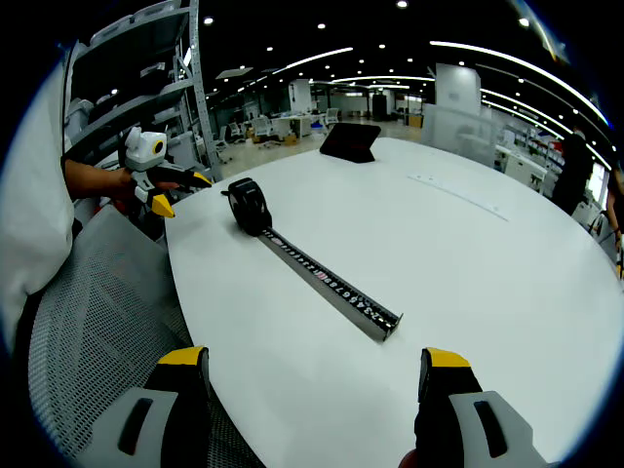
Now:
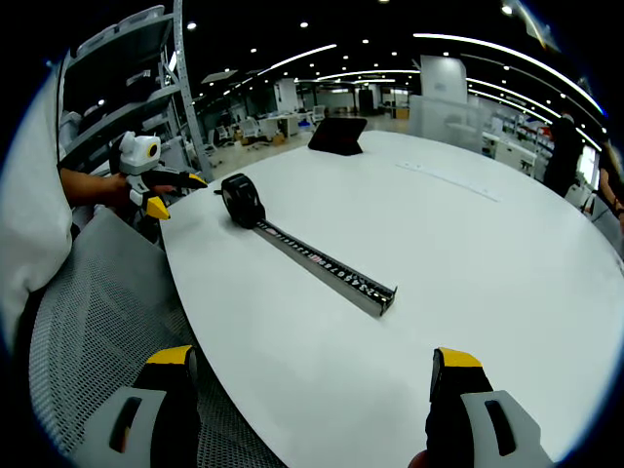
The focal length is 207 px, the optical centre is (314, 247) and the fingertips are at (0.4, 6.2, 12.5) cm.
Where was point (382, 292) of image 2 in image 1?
[387, 317]
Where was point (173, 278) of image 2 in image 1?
[173, 278]
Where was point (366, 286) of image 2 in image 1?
[371, 309]
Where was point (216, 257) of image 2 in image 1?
[220, 261]
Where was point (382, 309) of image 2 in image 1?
[386, 335]
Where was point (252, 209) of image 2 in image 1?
[258, 216]
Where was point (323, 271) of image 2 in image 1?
[328, 289]
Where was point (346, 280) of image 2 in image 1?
[351, 301]
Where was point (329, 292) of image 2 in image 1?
[332, 311]
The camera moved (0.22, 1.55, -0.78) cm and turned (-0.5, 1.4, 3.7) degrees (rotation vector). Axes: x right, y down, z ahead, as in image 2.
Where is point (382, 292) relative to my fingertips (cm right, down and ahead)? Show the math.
Match in image 1: (387, 317)
Lens distortion: too large to triangulate
Depth by eye ~ 19.0 cm
Right of the camera ~ 6.6 cm
Down from the camera ~ 4.4 cm
From the fingertips = (right, down, depth) - fingertips = (6.6, 4.4, 19.0) - (0.4, 6.2, 12.5) = (6.2, -1.8, 6.5) cm
Between the fingers? no
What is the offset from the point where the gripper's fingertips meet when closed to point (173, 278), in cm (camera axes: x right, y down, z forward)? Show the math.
Match in image 1: (173, 278)
Lens distortion: too large to triangulate
Depth by eye ~ 26.4 cm
Right of the camera ~ -22.1 cm
Down from the camera ~ 4.8 cm
From the fingertips = (right, down, depth) - fingertips = (-22.1, 4.8, 26.4) - (0.4, 6.2, 12.5) = (-22.5, -1.4, 13.9) cm
Between the fingers? no
